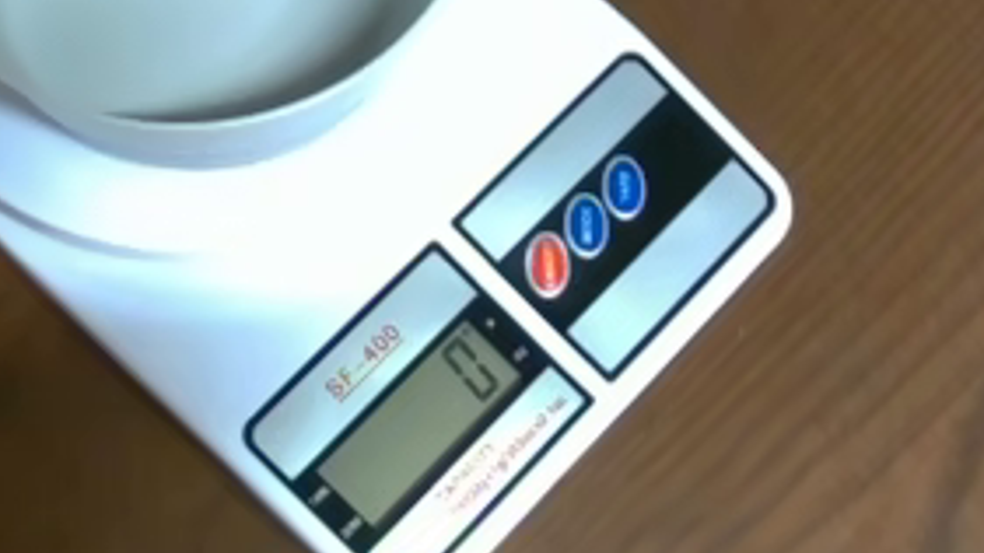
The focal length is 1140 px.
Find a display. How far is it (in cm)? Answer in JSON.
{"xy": [460, 379], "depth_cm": 27.3}
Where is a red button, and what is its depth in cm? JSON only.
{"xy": [548, 250], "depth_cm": 28.0}
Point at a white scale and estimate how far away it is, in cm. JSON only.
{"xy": [400, 302], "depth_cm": 27.3}
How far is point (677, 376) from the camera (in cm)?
29.5
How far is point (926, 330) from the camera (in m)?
0.302
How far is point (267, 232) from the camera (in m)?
0.269
